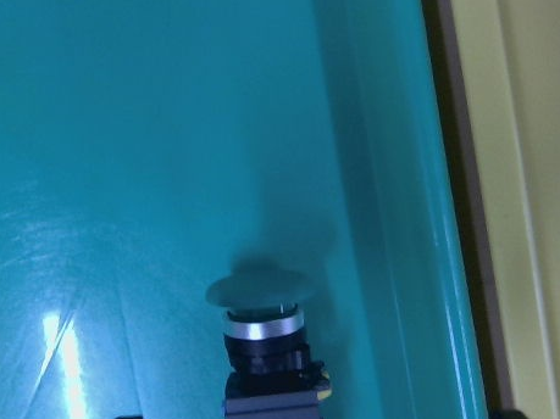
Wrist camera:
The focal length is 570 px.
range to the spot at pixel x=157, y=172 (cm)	21.6
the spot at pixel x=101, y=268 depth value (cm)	21.6
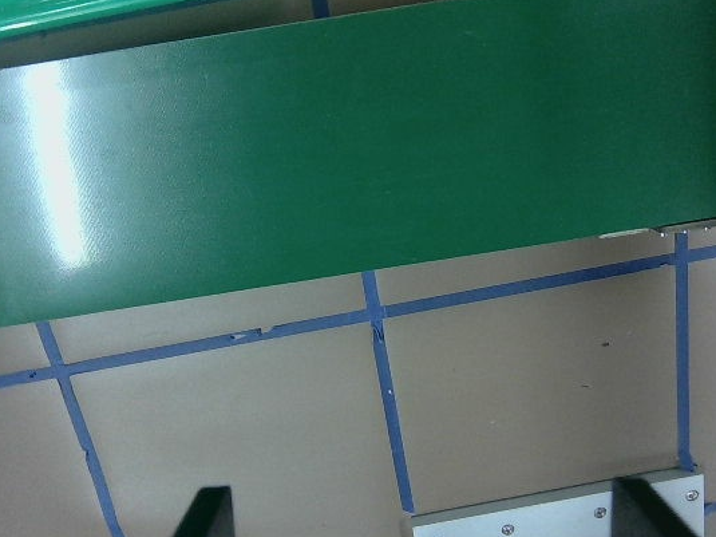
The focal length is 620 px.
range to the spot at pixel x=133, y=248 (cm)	37.7
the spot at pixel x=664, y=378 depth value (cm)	49.8
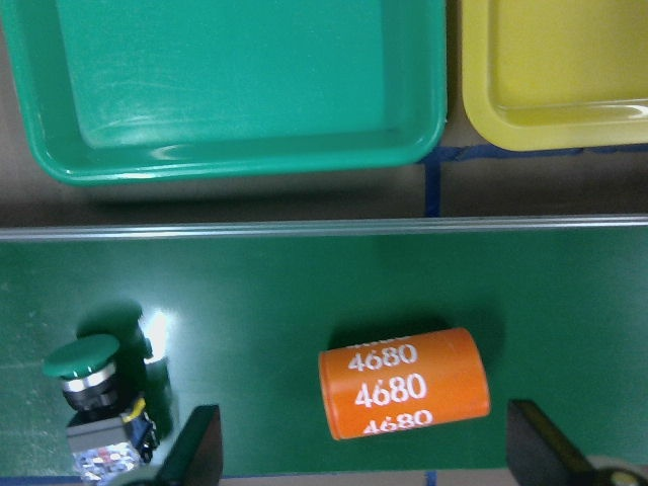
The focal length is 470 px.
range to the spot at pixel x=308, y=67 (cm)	29.0
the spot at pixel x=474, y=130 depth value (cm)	30.1
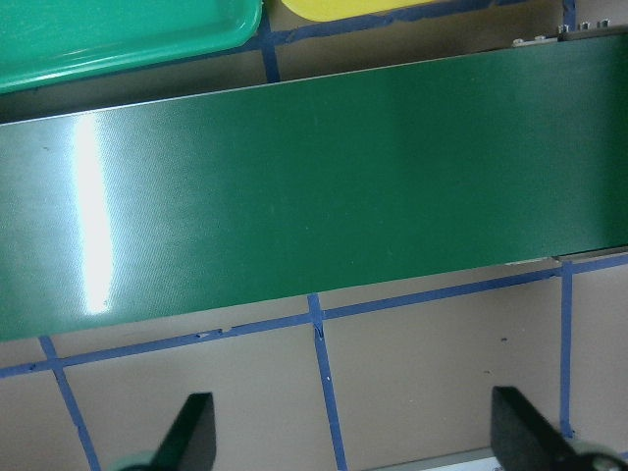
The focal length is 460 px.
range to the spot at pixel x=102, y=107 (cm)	35.2
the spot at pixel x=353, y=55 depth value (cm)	35.2
